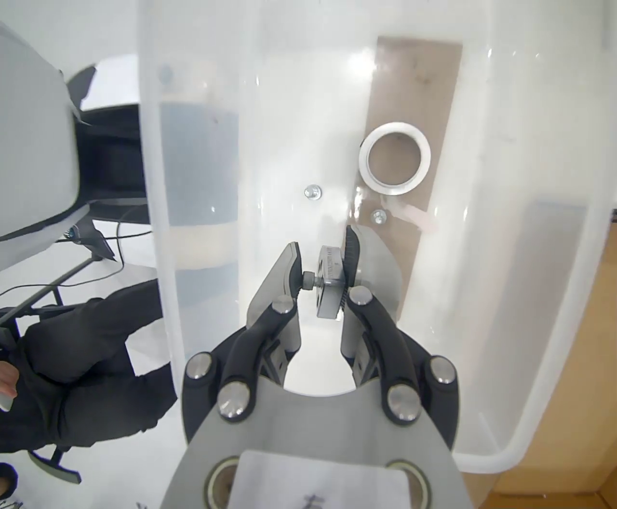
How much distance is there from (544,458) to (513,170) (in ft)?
0.953

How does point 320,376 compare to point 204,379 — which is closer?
point 204,379

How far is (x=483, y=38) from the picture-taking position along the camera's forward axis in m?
0.147

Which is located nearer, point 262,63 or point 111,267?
point 262,63

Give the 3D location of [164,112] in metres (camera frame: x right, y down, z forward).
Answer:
(-0.069, -0.059, 0.100)

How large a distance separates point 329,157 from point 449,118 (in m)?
0.089

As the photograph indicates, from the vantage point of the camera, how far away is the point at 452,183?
17.2cm

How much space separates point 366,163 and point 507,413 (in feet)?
0.580

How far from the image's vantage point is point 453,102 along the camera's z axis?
160 millimetres

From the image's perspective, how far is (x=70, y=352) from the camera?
23.14 inches

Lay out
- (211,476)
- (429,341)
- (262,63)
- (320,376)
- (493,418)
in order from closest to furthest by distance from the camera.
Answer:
(211,476) → (493,418) → (262,63) → (429,341) → (320,376)

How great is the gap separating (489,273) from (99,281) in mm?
1564

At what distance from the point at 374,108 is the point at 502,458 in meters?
0.229

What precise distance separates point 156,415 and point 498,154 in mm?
1069

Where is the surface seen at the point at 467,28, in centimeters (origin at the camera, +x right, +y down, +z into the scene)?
(10.4, -14.7, 14.7)

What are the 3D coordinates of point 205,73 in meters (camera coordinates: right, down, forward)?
(-0.063, -0.097, 0.127)

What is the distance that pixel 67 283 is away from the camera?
0.932 metres

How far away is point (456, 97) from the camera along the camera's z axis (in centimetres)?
15.9

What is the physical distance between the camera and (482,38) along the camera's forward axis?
147mm

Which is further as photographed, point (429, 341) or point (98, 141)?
point (98, 141)

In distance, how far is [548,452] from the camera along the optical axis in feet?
0.661

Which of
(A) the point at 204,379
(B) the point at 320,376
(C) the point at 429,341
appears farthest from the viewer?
(B) the point at 320,376

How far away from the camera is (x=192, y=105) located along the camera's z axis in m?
0.119
